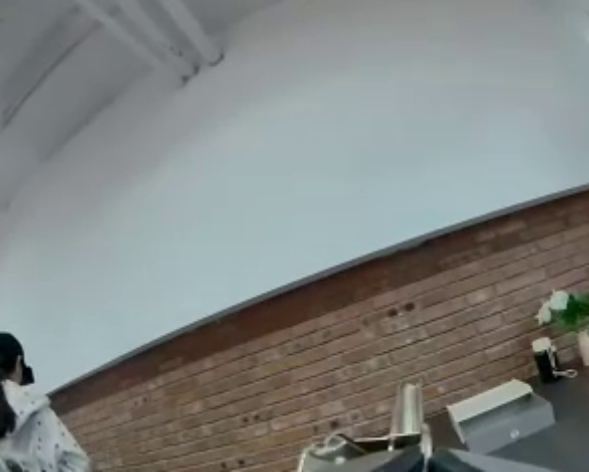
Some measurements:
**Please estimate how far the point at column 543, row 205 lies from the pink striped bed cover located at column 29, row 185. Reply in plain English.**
I can't see the pink striped bed cover here.

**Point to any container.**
column 513, row 424

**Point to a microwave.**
This photo doesn't show any microwave.

